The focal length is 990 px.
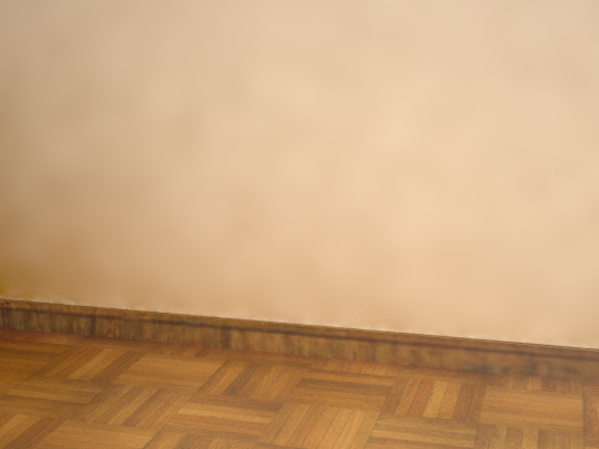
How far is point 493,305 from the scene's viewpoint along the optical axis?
2894mm

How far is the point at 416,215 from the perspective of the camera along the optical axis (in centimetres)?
289

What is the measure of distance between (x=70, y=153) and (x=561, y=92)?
152cm

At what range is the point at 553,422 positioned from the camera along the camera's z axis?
2591 millimetres

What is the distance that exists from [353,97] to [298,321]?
713mm

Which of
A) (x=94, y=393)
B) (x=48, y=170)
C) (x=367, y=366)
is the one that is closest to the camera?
(x=94, y=393)

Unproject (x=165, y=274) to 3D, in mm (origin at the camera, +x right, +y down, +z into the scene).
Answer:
(-425, 157, 3148)

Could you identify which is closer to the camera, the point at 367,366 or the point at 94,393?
the point at 94,393

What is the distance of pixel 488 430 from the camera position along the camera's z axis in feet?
8.35

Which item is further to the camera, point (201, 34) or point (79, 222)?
point (79, 222)

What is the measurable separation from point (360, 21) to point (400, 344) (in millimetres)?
966

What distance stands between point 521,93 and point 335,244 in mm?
703

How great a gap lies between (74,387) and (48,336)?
0.47m

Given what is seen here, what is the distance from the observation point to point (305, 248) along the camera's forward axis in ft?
9.86

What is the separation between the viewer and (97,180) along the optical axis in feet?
10.3

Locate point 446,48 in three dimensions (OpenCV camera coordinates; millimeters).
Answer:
(414, -497, 2767)

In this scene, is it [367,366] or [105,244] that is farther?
[105,244]

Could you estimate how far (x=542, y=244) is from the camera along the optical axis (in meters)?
2.82

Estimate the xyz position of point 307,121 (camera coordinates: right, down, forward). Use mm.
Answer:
(25, -307, 2918)

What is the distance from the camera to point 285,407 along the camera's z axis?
2689mm

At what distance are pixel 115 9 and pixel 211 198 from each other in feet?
2.14

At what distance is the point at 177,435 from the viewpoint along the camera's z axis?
252cm

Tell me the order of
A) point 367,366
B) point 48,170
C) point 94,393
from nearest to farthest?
point 94,393, point 367,366, point 48,170
